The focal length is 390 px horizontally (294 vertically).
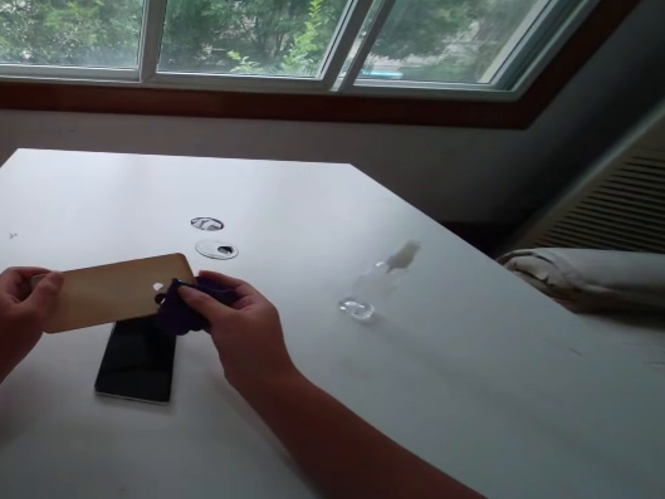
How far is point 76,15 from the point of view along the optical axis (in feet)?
16.43

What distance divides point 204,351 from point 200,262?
205 mm

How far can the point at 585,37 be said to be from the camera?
85.41 inches

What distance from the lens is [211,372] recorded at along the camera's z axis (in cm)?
40.9

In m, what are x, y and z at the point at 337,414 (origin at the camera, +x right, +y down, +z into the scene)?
(0.003, 0.173, 0.359)

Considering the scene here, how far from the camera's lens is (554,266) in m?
1.67

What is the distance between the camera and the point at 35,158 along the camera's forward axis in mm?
793

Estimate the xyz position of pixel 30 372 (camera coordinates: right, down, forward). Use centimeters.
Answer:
(-27.4, 17.2, 31.5)

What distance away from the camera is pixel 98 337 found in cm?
37.9

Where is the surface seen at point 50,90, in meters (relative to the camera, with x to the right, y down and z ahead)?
(-1.159, -0.991, 1.461)

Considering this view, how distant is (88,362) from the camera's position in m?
0.35

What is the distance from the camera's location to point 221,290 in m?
0.41

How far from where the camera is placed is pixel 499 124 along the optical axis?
2.63 m
